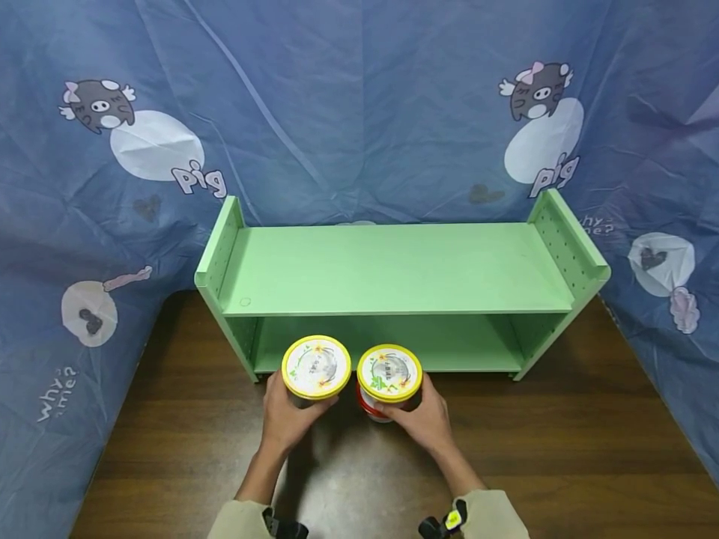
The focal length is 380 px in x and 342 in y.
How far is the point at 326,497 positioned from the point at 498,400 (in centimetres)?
35.4

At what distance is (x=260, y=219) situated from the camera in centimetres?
66.3

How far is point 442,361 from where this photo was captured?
70.4 centimetres

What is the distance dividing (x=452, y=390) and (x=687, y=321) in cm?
39.1

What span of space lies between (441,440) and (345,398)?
204 millimetres

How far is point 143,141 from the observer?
22.16 inches

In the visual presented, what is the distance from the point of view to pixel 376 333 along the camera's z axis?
0.751m

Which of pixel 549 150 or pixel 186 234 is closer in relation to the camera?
pixel 549 150

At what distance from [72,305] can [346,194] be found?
0.472 meters

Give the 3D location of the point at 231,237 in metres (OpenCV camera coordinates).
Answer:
(-0.208, -0.058, 0.601)

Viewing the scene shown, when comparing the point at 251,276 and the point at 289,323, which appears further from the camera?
the point at 289,323

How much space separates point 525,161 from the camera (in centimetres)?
57.8

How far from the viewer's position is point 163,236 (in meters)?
0.691

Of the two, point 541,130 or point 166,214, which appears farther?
point 166,214

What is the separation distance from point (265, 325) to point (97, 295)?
0.978 ft

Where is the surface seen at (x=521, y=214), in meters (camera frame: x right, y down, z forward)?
(0.284, -0.108, 0.680)

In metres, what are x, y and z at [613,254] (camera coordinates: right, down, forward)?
(0.515, -0.034, 0.794)

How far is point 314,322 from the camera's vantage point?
76.2 centimetres

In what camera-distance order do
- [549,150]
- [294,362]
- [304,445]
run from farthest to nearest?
[304,445] > [549,150] > [294,362]

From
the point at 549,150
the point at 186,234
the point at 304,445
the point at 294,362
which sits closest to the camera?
the point at 294,362

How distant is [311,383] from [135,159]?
475 mm

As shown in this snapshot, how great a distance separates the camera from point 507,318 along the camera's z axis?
2.503 feet

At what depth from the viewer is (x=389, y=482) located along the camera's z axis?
61.1cm
